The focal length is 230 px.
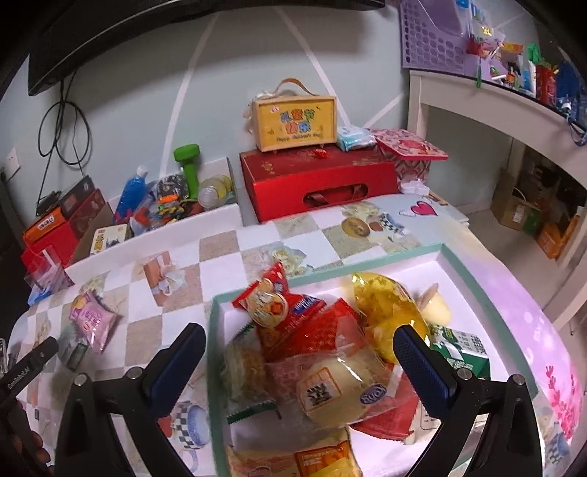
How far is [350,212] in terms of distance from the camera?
36.8 cm

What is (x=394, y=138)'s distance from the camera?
0.516 meters

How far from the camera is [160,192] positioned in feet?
1.587

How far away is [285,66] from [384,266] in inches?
22.50

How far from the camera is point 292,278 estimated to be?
0.239 m

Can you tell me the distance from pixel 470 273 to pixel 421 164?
0.471 m

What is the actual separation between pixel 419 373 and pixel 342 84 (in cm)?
71.9

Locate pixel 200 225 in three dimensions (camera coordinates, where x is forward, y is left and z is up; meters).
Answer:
(0.347, 0.159, 0.055)

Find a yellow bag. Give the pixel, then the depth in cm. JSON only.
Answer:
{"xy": [389, 311], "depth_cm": 16.6}

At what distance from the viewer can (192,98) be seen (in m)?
0.428

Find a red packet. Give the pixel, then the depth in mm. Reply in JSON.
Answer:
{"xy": [277, 306], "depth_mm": 189}

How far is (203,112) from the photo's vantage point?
1.522 ft

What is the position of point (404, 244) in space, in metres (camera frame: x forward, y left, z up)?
(0.298, -0.154, 0.021)

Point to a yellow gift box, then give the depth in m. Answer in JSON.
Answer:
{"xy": [295, 122], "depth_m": 0.478}

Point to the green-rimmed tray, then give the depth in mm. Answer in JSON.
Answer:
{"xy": [476, 291], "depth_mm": 200}

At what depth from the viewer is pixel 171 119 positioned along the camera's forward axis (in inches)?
17.46

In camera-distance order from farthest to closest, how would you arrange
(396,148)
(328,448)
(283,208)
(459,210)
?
(459,210) → (396,148) → (283,208) → (328,448)

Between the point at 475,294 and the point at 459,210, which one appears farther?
the point at 459,210

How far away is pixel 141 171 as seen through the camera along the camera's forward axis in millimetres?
432

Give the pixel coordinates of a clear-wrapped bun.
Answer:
(338, 389)

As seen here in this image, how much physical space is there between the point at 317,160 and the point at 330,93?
274mm

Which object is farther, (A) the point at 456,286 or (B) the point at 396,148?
(B) the point at 396,148
